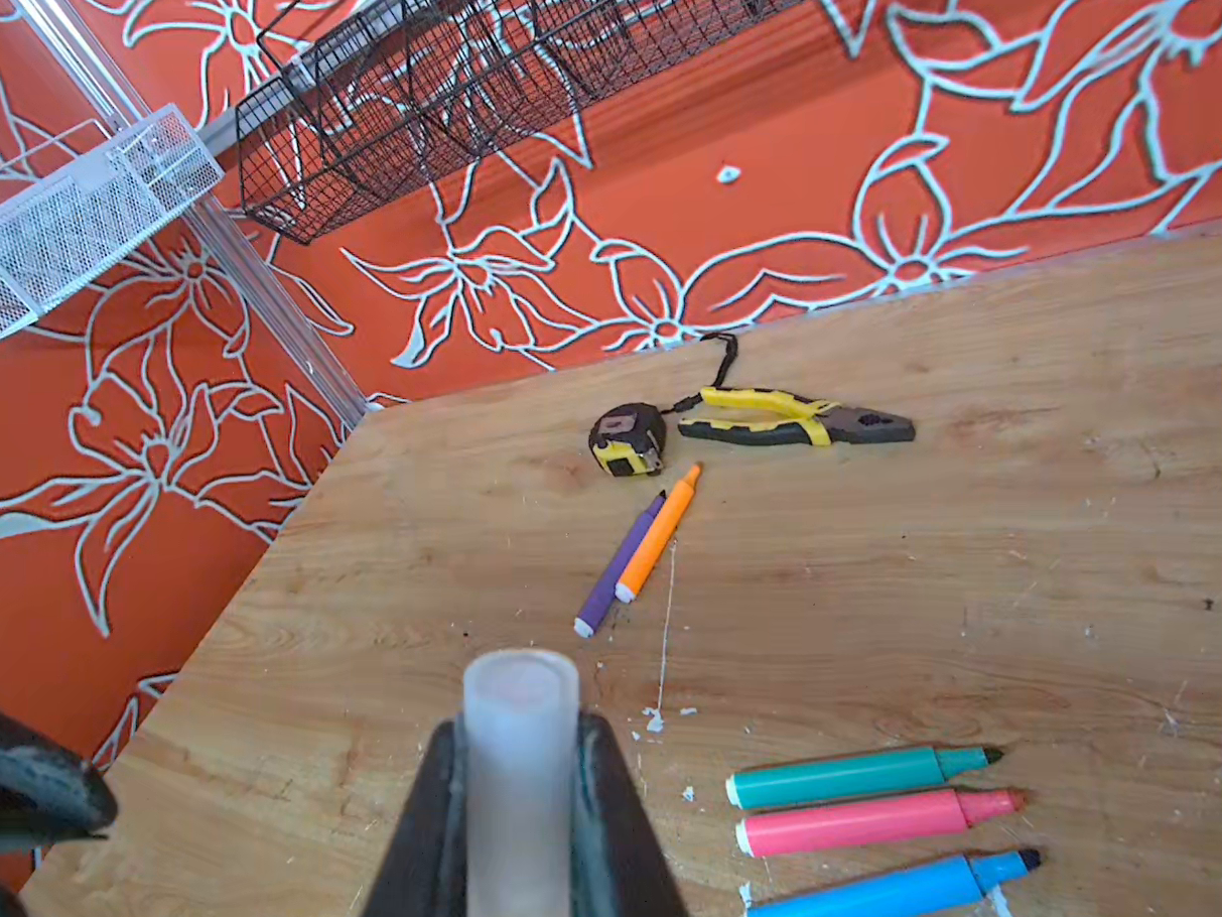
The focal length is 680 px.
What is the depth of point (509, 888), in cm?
6.4
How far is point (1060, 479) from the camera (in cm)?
38.4
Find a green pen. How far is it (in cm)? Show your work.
Position in the image: (917, 769)
Endpoints: (727, 794), (998, 758)
Span in pixels = √((998 − 727)² + (794 − 758)²) = 273 px
True span ≈ 12.1 cm
Depth = focal length × true span ÷ span in pixels = 680 × 12.1 ÷ 273 = 30.1 cm
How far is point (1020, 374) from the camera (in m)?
0.451
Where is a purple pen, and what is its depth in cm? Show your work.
Position in the image: (593, 609)
Endpoints: (580, 635), (664, 492)
Span in pixels = √((664 − 580)² + (635 − 492)²) = 166 px
True span ≈ 12.3 cm
Depth = focal length × true span ÷ span in pixels = 680 × 12.3 ÷ 166 = 50.4 cm
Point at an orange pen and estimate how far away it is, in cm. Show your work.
Position in the image: (648, 554)
Endpoints: (620, 600), (699, 464)
Span in pixels = √((699 − 620)² + (600 − 464)²) = 157 px
True span ≈ 12.0 cm
Depth = focal length × true span ÷ span in pixels = 680 × 12.0 ÷ 157 = 52.0 cm
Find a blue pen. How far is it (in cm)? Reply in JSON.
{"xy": [950, 882], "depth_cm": 27.3}
